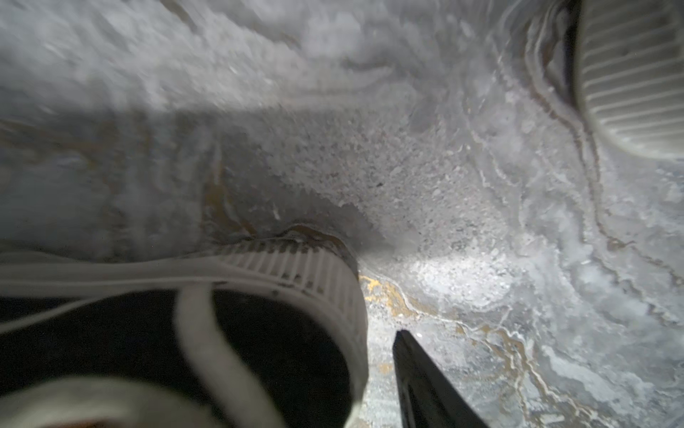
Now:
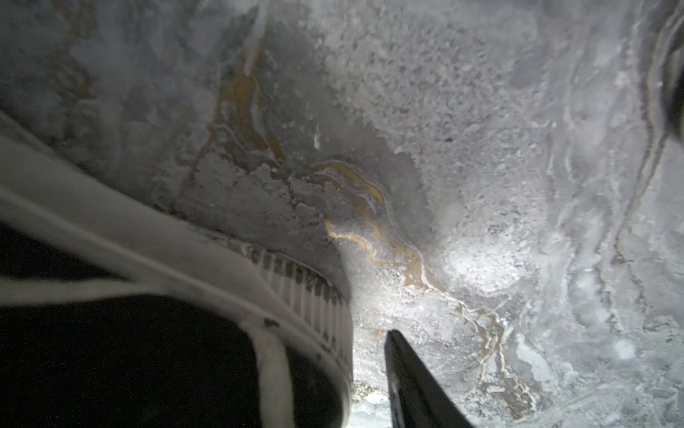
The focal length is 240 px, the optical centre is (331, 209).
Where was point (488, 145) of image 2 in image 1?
[416, 179]
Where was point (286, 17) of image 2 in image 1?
[234, 143]
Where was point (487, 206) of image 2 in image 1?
[439, 227]
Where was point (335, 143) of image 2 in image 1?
[290, 212]
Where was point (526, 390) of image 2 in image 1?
[593, 415]
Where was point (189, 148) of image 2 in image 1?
[190, 242]
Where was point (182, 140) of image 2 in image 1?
[184, 238]
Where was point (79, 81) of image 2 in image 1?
[118, 218]
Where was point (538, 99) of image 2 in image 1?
[443, 134]
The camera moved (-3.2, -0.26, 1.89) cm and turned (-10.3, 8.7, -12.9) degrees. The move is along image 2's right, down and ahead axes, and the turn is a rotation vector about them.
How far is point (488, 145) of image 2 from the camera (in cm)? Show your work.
In image 1: (416, 179)
Lens distortion: small
Corrected for the turn = (416, 179) rotated by (10.3, -8.7, 12.9) degrees = (388, 152)
Disparity in x = 388 - 488 = -100 px
Pixels from centre = 388 - 331 = 57 px
Depth = (focal length * move right - pixels from centre * move ahead) / disparity = (240 * (-3.2) - 57 * 1.89) / (-100) = (-768 - 107.73) / (-100) = -875.73 / (-100) = 8.8 cm
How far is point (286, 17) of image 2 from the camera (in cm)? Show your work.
In image 1: (234, 143)
Lens distortion: small, but non-square pixels can throw off triangulation
Estimated depth ≈ 6.3 cm
